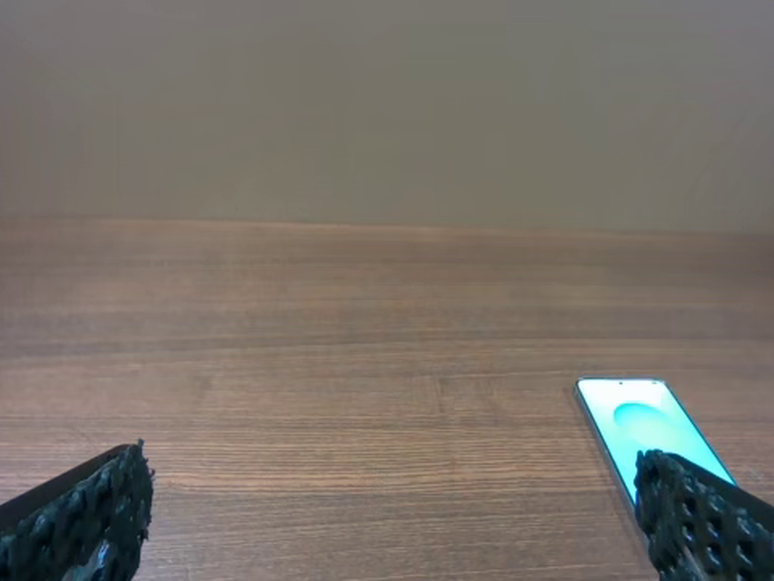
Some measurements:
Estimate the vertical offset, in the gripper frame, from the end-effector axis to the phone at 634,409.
Down 16.0 centimetres

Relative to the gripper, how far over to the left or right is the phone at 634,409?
Right 16.0 centimetres

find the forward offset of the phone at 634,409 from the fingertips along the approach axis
21.9 centimetres

